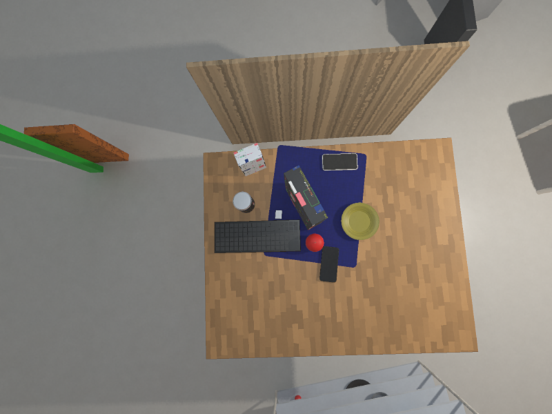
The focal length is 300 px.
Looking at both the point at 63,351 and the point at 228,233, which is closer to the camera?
the point at 228,233

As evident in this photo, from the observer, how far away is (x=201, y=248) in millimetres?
1981

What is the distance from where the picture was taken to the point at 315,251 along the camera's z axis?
1177 millimetres

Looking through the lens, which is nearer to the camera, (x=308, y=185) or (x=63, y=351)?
(x=308, y=185)

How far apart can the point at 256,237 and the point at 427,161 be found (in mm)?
779

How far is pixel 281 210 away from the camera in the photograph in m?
1.234

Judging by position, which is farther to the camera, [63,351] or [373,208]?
[63,351]

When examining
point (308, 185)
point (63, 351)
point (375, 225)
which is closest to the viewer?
point (308, 185)

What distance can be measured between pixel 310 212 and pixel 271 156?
425 mm

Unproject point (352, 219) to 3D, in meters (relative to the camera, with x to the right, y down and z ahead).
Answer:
(0.317, 0.053, 1.223)

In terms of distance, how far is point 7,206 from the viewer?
209.3 centimetres

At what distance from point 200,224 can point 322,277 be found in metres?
1.077

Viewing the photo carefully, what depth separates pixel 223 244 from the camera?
4.024 ft

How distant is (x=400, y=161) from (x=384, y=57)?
16.22 inches

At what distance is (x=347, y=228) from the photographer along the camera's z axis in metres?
1.212

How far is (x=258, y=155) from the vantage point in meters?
1.110

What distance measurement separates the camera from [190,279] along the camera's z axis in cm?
195.9

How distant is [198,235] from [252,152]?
1057 mm

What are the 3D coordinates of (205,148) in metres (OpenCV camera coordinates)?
(-0.492, -0.406, 2.067)

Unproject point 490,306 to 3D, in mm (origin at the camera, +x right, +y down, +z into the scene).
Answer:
(1325, 612, 1838)

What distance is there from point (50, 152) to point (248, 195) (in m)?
1.261

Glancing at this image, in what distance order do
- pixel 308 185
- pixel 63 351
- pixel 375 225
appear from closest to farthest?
1. pixel 308 185
2. pixel 375 225
3. pixel 63 351

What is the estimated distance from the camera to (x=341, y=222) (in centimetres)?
121.0
